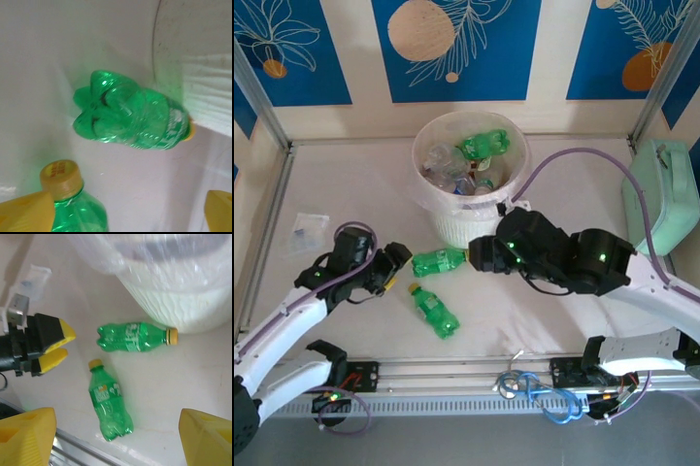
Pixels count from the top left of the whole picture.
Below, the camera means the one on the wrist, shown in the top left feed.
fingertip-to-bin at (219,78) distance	14.3 cm
